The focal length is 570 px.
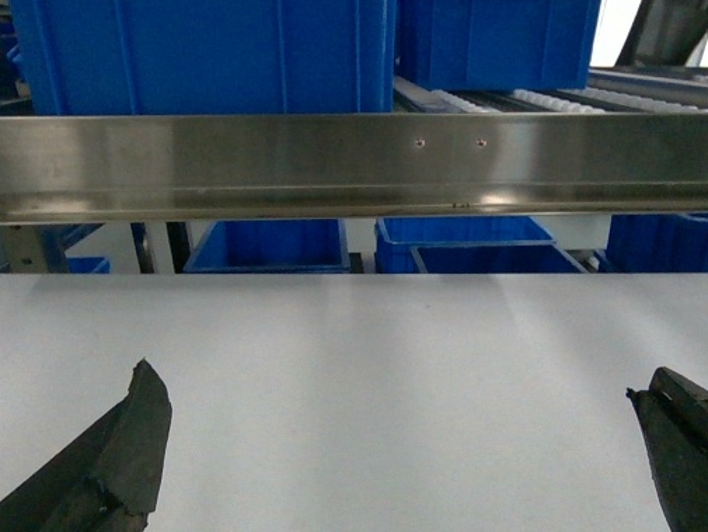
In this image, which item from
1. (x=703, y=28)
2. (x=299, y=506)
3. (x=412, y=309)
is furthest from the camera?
(x=703, y=28)

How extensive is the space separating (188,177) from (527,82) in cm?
71.7

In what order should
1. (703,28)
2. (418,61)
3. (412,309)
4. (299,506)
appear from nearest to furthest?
(299,506) → (412,309) → (418,61) → (703,28)

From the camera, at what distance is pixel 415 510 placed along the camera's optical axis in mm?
368

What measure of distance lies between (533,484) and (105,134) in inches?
17.77

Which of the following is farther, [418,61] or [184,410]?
[418,61]

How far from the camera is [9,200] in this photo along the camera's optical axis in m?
0.550

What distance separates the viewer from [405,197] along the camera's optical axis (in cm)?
54.8

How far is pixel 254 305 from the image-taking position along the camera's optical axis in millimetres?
573

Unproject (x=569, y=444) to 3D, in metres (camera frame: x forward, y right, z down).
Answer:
(0.416, 0.161, 0.133)

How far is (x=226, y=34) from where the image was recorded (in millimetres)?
486

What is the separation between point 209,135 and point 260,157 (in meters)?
0.048

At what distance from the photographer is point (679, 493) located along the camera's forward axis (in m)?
0.087

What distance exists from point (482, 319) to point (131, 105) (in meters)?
0.383

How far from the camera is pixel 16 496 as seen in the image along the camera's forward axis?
0.077 m

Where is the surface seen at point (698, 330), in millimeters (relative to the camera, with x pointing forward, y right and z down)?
(543, 336, 63)

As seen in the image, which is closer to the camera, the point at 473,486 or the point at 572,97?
the point at 473,486

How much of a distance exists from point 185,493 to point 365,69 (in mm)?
372

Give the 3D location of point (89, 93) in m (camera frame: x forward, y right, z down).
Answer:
(0.506, -0.235, -0.154)

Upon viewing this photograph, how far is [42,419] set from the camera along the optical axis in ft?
1.444

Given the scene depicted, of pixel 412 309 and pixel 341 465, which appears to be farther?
pixel 412 309

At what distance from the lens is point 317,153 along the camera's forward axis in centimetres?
51.9

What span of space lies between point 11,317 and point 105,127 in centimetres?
21.6
